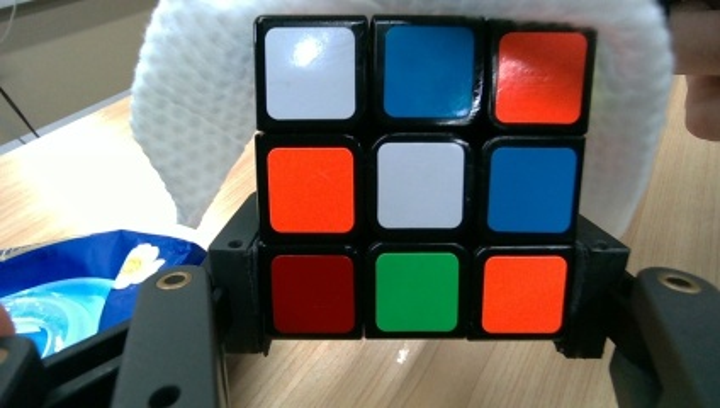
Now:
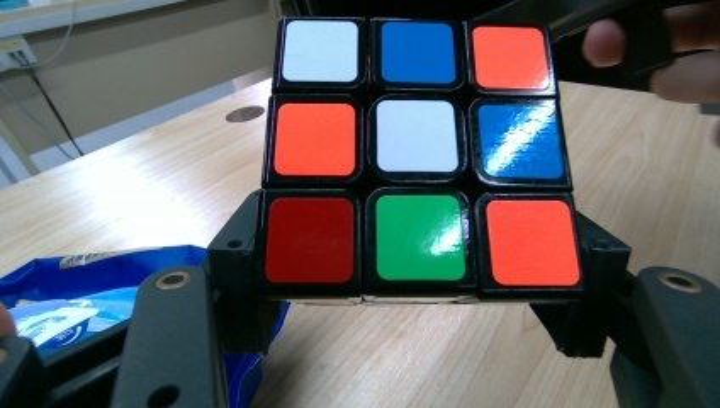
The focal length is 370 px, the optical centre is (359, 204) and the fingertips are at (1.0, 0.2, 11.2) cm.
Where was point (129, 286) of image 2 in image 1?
[57, 280]
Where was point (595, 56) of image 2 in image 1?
out of view
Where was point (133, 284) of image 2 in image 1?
[61, 278]
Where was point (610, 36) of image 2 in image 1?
out of view
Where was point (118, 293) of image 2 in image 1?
[42, 289]
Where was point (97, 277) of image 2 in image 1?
[21, 273]
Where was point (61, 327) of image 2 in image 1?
out of view
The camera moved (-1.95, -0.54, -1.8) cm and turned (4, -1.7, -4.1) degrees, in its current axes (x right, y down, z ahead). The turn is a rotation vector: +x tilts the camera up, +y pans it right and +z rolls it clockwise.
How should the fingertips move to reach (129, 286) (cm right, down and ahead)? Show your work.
Match in image 1: (57, 280)
Lens distortion: small
With the camera's turn undone = (57, 280) rotated by (-4, 1.7, 4.1) degrees = (65, 284)
Shift in x = 65 − 129 = -64 px
Pixels from centre = 65 − 359 = -294 px
Depth = (focal length × move right − pixels from centre × move ahead) ÷ shift = (370 × (-1.95) − (-294) × (-1.8)) ÷ (-64) = (-721.5 − 529.2) ÷ (-64) = -1250.7 ÷ (-64) = 19.5 cm
Right of the camera = (x − centre x) × depth ÷ focal length = (129 − 359) × 19.5 ÷ 370 = -12.1 cm
Down from the camera = (y − centre y) × depth ÷ focal length = (286 − 204) × 19.5 ÷ 370 = 4.3 cm
Offset = (right, down, depth) − fingertips = (-12.1, 4.3, 19.5) − (1.0, 0.2, 11.2) = (-13.1, 4.1, 8.3) cm
Between the fingers? no
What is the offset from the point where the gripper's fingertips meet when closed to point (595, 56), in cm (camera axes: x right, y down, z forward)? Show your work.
Match in image 1: out of view, so can't triangulate
Estimated depth ≈ 16.5 cm
Right of the camera = (x − centre x) × depth ÷ focal length = (595 − 359) × 16.5 ÷ 370 = 10.5 cm
Down from the camera = (y − centre y) × depth ÷ focal length = (56 − 204) × 16.5 ÷ 370 = -6.6 cm
Offset = (right, down, depth) − fingertips = (10.5, -6.6, 16.5) − (1.0, 0.2, 11.2) = (9.5, -6.8, 5.3) cm
Between the fingers? no
